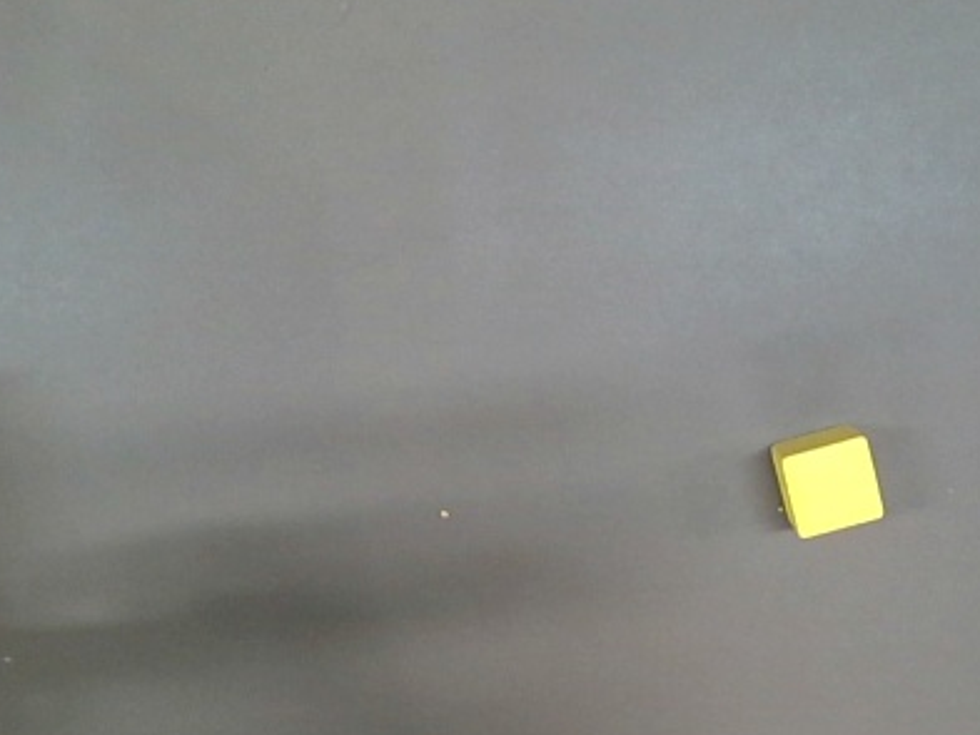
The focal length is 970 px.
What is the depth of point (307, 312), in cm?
58.3
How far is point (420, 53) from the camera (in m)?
0.550
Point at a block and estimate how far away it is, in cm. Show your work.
Position in the image: (829, 484)
Endpoints: (815, 431), (839, 528)
Size in pixels = sqrt((839 - 815)^2 + (528 - 431)^2) = 100 px
Real size: about 5.7 cm
Distance from the camera = focal length * real size / size in pixels = 970 * 5.7 / 100 = 55.3 cm
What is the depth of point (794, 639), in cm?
61.0
